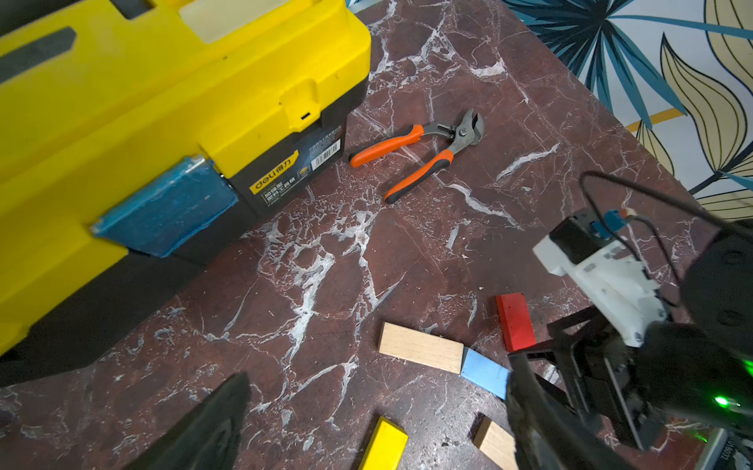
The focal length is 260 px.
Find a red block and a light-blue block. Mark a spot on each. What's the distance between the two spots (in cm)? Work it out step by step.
Red block: pixel (511, 302), depth ≈ 30.9 cm
Light-blue block: pixel (482, 371), depth ≈ 28.3 cm
Gap across the image ≈ 7.7 cm
Depth gap = 30.9 - 28.3 = 2.6 cm
Total distance = sqrt(gap across the image^2 + depth gap^2) = sqrt(7.7^2 + 2.6^2) = 8.1 cm
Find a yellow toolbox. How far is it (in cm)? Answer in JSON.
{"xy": [145, 92], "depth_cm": 13.5}
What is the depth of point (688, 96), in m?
0.398
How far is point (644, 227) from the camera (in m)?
0.382
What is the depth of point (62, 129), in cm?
12.5
